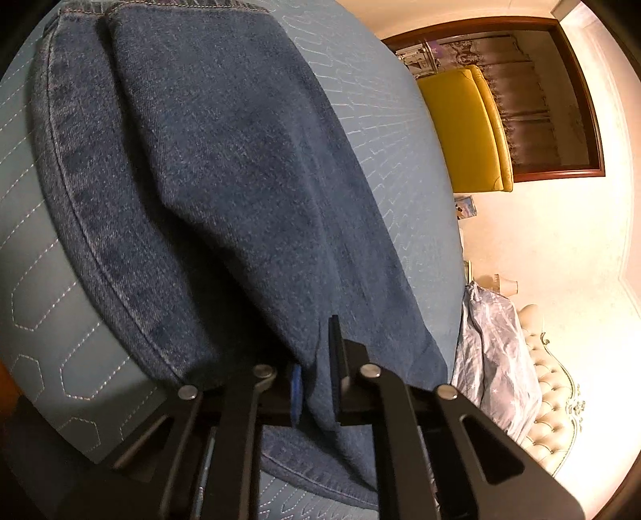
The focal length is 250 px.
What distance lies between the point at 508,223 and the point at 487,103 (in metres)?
1.278

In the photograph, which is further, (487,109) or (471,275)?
(471,275)

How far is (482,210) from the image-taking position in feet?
6.284

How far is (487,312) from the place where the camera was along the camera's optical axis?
130.2 cm

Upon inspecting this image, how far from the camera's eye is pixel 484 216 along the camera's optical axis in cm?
193.0

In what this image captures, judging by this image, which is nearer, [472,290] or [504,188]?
[504,188]

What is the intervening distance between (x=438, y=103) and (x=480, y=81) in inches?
13.20

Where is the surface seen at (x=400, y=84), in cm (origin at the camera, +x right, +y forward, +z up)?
(32.6, 77.2, 73.8)

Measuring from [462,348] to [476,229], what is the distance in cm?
148.0

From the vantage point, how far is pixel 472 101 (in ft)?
3.335

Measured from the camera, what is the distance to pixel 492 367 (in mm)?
884

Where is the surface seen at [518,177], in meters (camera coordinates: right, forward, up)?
(1.784, 1.609, 0.809)

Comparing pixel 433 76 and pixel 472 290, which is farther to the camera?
pixel 472 290

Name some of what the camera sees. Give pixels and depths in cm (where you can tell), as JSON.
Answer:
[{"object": "crumpled pale patterned duvet", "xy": [497, 352], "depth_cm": 98.0}, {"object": "yellow armchair", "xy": [464, 128], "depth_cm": 116.0}, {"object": "teal quilted bed", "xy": [36, 280]}]

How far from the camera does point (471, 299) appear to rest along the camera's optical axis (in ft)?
4.643

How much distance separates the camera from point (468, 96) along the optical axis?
101.1 centimetres

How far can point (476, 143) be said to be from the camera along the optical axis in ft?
3.804

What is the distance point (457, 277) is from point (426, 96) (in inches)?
44.94
